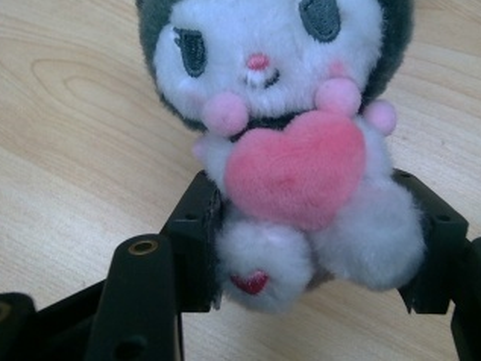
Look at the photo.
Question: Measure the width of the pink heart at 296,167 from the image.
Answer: about 2.8 centimeters

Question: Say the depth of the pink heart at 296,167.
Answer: about 6.9 centimeters

